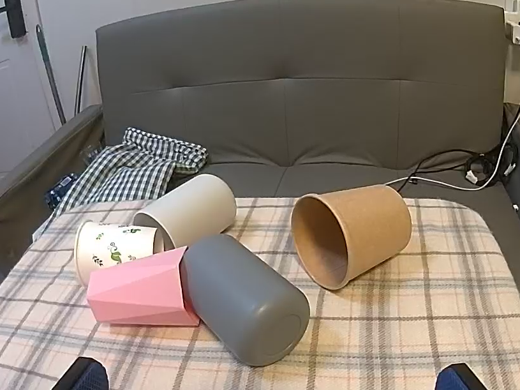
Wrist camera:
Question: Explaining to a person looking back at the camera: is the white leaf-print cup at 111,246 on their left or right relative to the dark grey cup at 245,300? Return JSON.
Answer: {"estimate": "right"}

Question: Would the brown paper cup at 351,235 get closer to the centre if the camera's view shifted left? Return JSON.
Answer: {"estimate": "no"}

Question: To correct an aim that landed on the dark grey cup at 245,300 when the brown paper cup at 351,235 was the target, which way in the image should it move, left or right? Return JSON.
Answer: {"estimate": "right"}

